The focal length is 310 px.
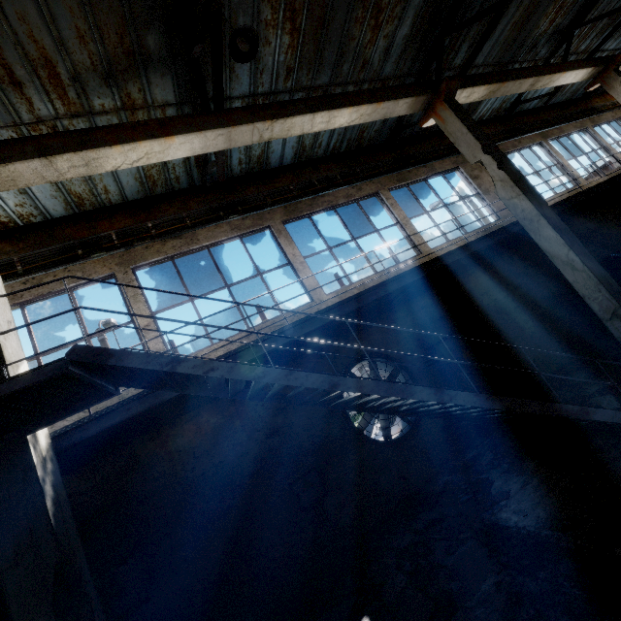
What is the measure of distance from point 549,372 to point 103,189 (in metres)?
13.0

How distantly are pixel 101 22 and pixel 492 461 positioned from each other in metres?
10.4

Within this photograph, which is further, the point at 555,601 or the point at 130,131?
the point at 130,131

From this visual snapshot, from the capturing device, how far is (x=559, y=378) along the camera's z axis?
8508 mm

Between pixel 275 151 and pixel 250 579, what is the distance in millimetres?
10250

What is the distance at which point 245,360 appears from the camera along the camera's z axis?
4.81 m

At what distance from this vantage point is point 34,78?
5168 millimetres

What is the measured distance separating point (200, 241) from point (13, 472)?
6053 millimetres

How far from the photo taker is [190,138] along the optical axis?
5.54 m

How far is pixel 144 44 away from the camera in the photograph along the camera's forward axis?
18.1 ft

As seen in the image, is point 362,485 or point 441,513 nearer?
point 441,513

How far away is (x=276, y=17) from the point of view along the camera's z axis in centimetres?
621

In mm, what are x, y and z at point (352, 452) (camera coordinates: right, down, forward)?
(945, 3183, 6953)

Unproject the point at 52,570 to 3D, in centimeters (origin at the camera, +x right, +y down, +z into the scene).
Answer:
(-245, 247, 295)

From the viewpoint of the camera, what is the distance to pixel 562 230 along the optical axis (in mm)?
6840

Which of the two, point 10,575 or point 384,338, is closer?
point 10,575

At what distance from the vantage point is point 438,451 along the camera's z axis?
7414mm

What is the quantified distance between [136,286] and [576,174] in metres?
18.2

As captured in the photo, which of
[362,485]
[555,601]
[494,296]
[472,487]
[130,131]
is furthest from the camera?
[494,296]

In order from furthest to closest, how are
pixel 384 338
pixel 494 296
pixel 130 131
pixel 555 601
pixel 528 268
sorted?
1. pixel 528 268
2. pixel 494 296
3. pixel 384 338
4. pixel 130 131
5. pixel 555 601

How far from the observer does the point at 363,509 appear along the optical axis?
6555 mm

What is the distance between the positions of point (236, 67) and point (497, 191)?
259 inches

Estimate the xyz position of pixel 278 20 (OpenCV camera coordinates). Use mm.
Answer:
(-638, -5859, 6281)
